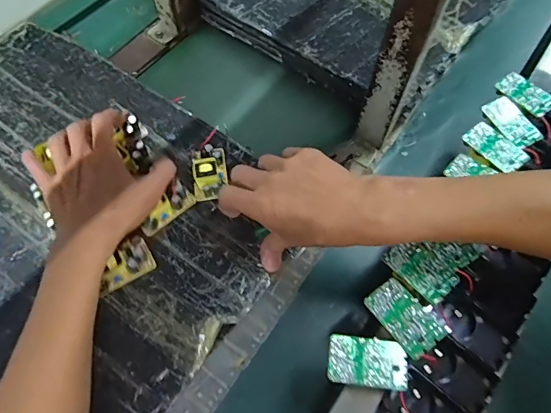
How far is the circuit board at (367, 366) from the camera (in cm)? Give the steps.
Opposite edges: (328, 358), (407, 367)
Real size ≈ 6.7 cm
Apparent size = √((407 - 328)² + (367 - 358)²) = 80 px
Focal length ≈ 430 px
Distance from the camera = focal length · real size / apparent size = 430 · 6.7 / 80 = 36.0 cm
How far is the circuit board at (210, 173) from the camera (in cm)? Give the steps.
Opposite edges: (207, 144), (212, 200)
Real size ≈ 6.2 cm
Apparent size = √((212 - 207)² + (200 - 144)²) = 56 px
Distance from the camera = focal length · real size / apparent size = 430 · 6.2 / 56 = 47.6 cm
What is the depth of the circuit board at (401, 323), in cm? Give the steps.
Opposite edges: (379, 286), (433, 347)
Real size ≈ 7.2 cm
Apparent size = √((433 - 379)² + (347 - 286)²) = 81 px
Distance from the camera = focal length · real size / apparent size = 430 · 7.2 / 81 = 38.2 cm
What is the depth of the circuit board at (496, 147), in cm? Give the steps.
Opposite edges: (471, 128), (520, 167)
Real size ≈ 6.8 cm
Apparent size = √((520 - 471)² + (167 - 128)²) = 63 px
Distance from the camera = focal length · real size / apparent size = 430 · 6.8 / 63 = 46.4 cm
